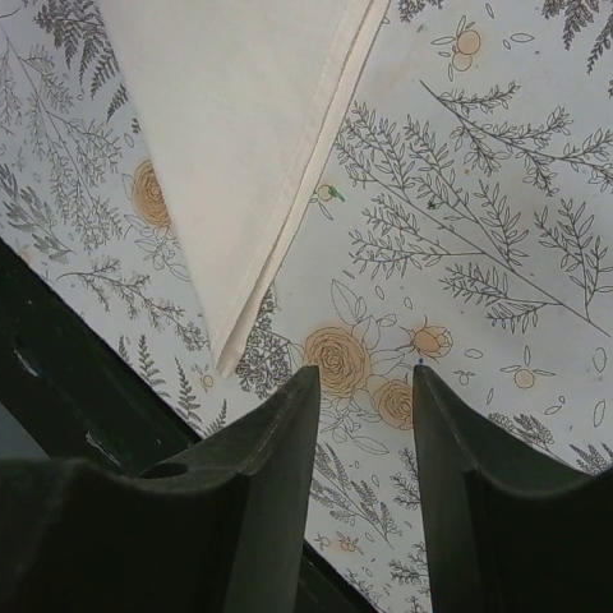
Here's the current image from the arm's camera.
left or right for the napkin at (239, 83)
left

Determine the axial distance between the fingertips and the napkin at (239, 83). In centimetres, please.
17.4 centimetres

